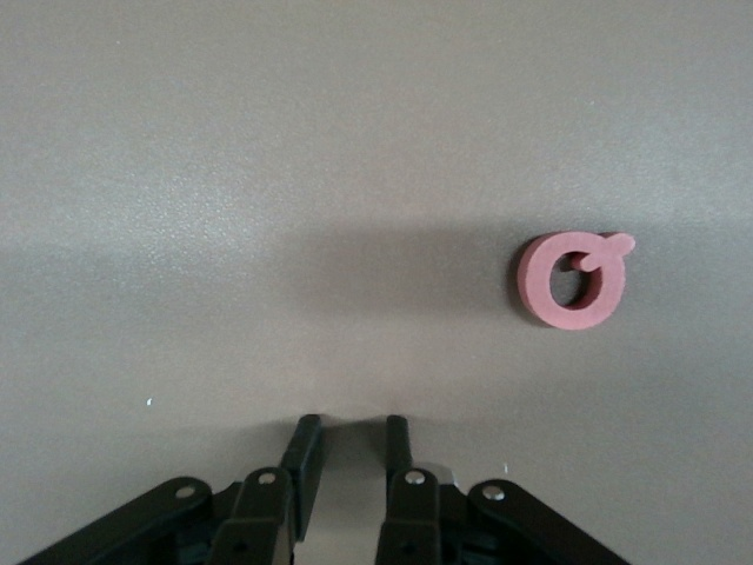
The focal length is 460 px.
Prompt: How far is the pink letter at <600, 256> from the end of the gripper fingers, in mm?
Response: About 110 millimeters.

